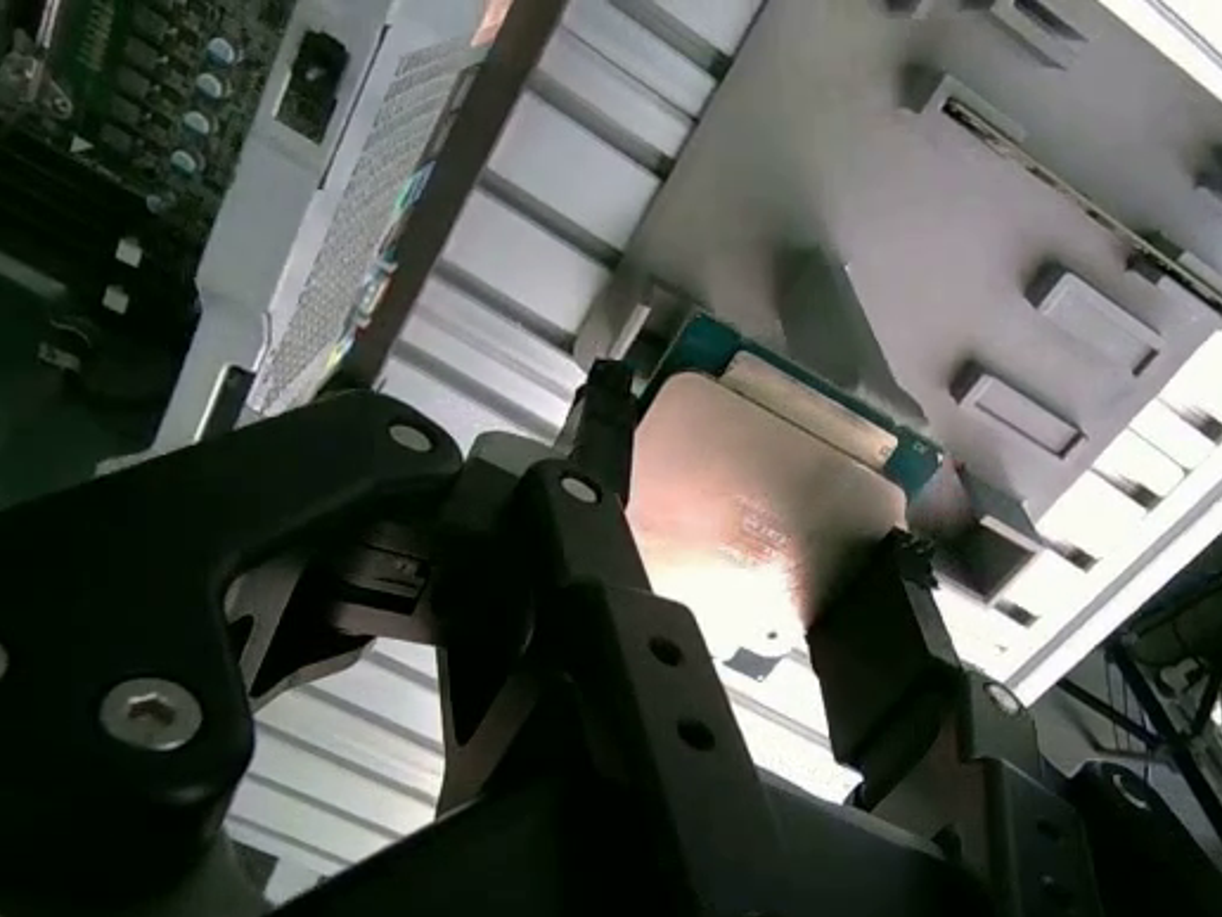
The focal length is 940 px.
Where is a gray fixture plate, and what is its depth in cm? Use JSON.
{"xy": [806, 159], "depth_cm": 34.4}
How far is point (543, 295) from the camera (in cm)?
38.0
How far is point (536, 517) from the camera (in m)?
0.103
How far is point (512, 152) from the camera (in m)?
0.350
